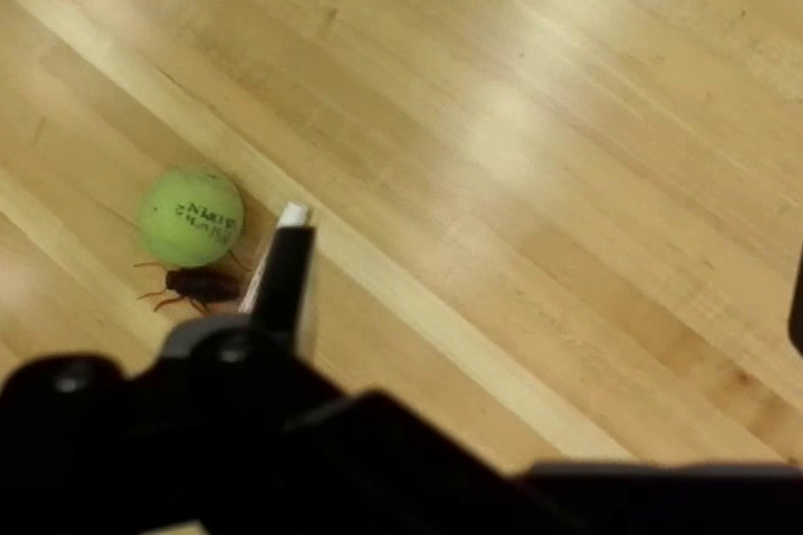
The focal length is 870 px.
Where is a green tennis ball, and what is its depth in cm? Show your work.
Position in the image: (191, 207)
Edges: (138, 220), (243, 214)
Apparent size = sqrt((243 - 138)^2 + (220 - 214)^2) = 105 px
Physical size ≈ 6.1 cm
Depth = focal length * physical size / apparent size = 870 * 6.1 / 105 = 50.5 cm
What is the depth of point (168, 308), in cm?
59.0
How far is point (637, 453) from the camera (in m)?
0.499
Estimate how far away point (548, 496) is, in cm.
8.3
